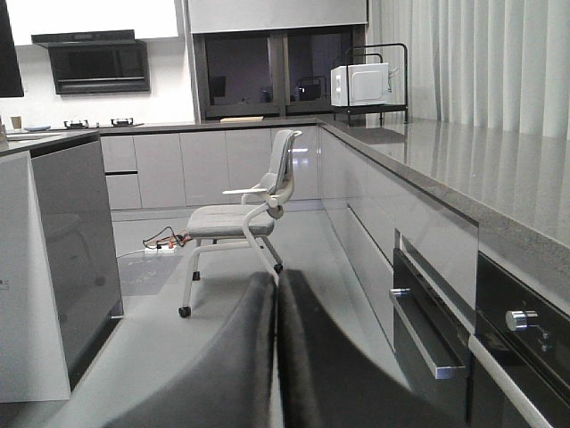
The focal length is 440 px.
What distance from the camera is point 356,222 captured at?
7.323 feet

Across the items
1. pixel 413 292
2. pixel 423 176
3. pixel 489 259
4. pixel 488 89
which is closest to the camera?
pixel 489 259

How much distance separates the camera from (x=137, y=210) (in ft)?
12.77

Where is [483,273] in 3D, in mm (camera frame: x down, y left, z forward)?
(109, -366, 837)

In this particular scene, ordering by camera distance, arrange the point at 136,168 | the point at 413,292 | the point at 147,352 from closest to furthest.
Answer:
the point at 413,292 < the point at 147,352 < the point at 136,168

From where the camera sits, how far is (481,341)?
0.86 meters

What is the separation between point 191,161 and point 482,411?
10.596 ft

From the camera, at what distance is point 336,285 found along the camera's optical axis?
244.5 centimetres

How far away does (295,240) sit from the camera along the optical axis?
321.7cm

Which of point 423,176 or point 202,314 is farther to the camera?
point 202,314

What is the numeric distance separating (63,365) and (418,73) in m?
2.66

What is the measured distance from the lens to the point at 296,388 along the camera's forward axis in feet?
0.26

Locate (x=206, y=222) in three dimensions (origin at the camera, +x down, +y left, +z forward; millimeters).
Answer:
(42, 397, 2230)

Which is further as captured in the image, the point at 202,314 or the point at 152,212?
the point at 152,212

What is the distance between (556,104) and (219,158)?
2669 mm

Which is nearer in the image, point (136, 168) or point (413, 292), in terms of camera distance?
point (413, 292)

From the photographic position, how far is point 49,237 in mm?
1526

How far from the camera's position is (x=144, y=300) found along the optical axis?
237.7 centimetres

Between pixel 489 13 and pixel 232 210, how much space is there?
61.52 inches

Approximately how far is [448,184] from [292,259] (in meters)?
1.95

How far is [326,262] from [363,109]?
0.96 meters

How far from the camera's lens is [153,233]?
3.52 meters

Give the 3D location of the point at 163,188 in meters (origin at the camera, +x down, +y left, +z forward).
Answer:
(-0.224, 1.063, 3.851)
